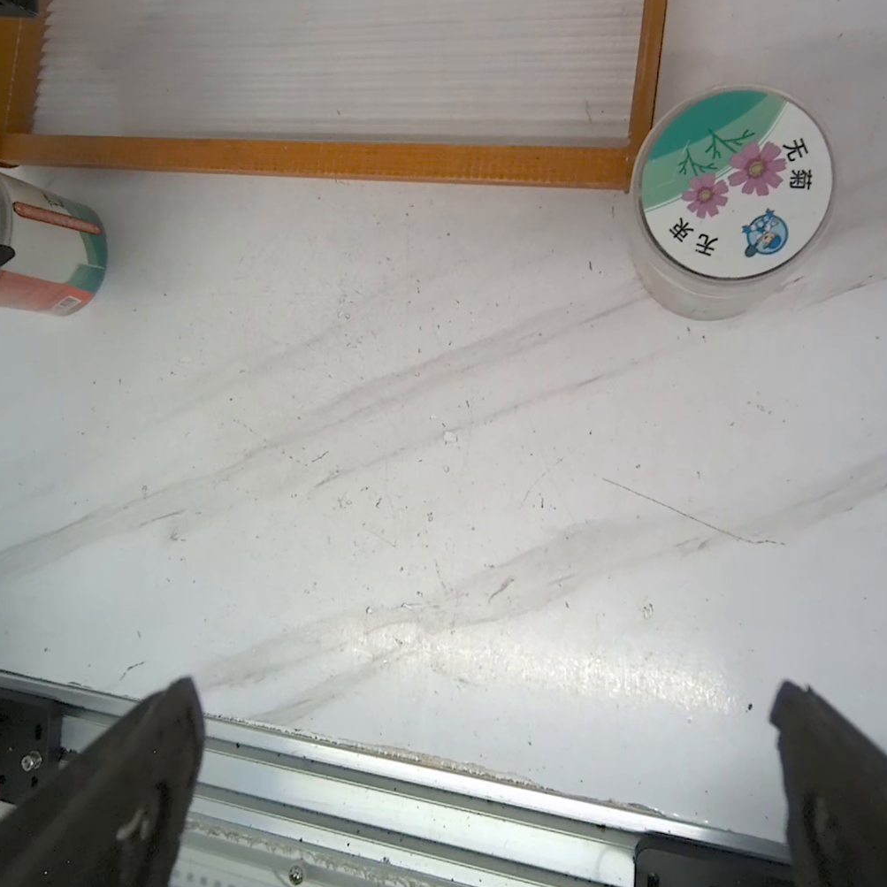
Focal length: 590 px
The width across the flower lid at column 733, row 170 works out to 8 cm.
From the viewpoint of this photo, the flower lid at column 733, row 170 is 25 cm away.
